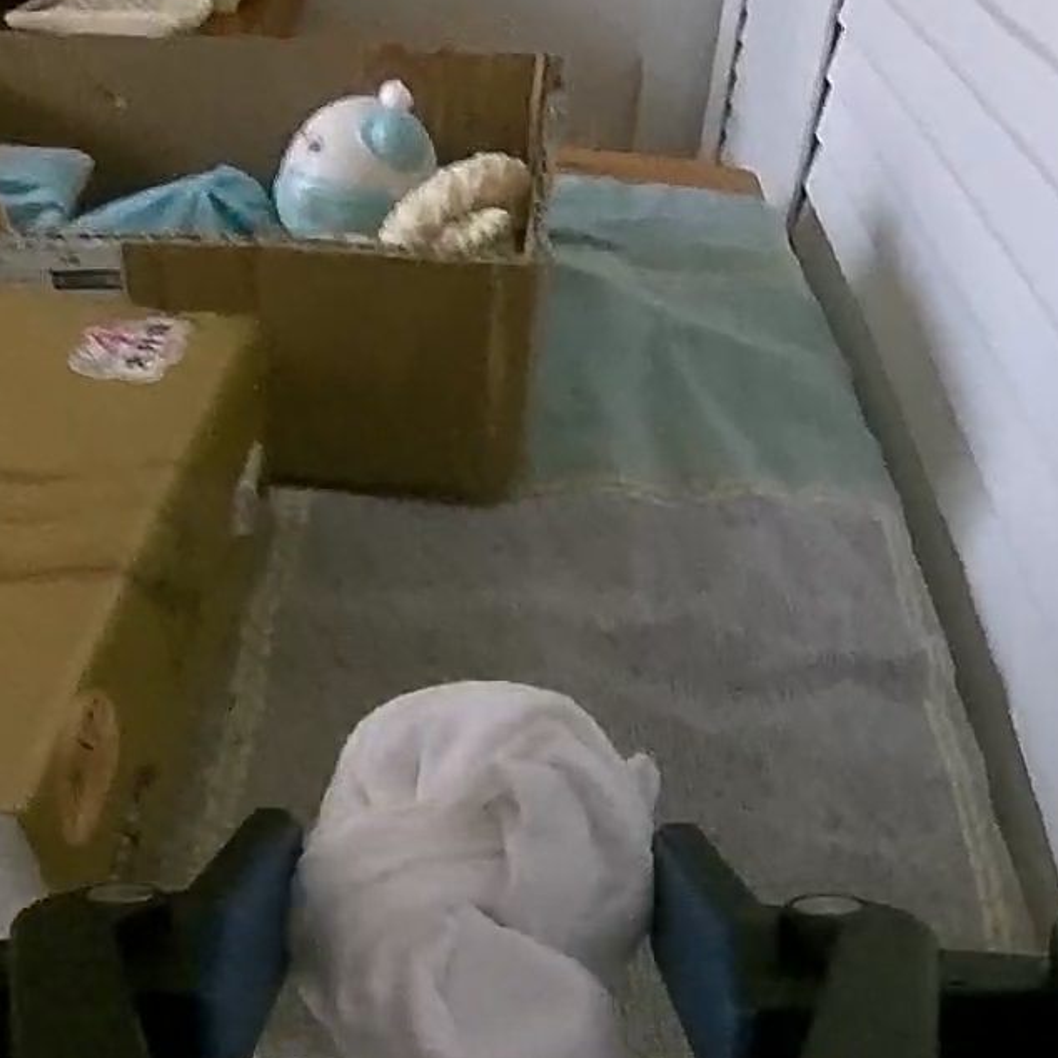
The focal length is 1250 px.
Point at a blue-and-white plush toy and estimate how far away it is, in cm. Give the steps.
Position in the image: (357, 154)
Endpoints: (276, 202), (428, 134)
Size in the image = sqrt((428 - 276)**2 + (202 - 134)**2) = 167 px
Real size ~ 4.7 cm
Depth = focal length * real size / size in the image = 1250 * 4.7 / 167 = 35.2 cm
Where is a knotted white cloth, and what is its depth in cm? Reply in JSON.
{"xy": [469, 930], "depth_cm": 11.8}
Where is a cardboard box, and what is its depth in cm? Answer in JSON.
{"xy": [396, 357], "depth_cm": 26.5}
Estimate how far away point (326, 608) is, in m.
0.264
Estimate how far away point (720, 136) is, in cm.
91.2
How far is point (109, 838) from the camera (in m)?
0.184
